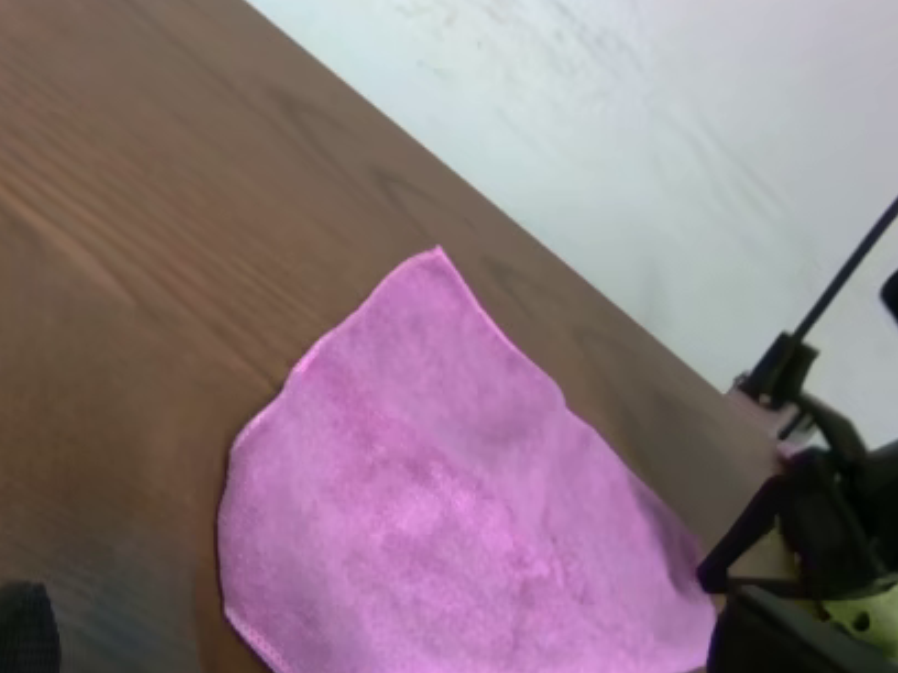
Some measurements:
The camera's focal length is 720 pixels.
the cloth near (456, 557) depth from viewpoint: 13 in
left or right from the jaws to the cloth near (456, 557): right
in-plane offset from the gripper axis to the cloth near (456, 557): 1 in to the right and 6 in down
